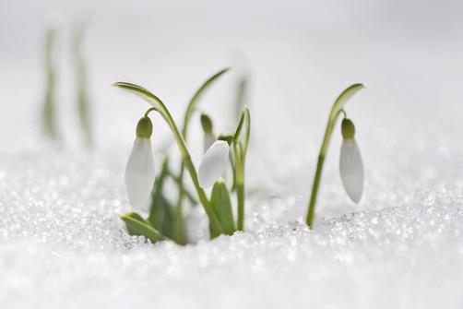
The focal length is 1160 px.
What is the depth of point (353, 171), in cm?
33.2
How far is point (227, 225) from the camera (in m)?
0.345
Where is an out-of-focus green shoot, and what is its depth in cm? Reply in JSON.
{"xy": [81, 85], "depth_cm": 47.6}
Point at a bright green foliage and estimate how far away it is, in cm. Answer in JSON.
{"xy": [222, 207], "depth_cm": 34.3}
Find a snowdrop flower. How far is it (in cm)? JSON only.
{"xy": [140, 167], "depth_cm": 32.1}
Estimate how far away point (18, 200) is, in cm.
35.1
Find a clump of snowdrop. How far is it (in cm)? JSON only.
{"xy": [201, 178], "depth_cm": 31.4}
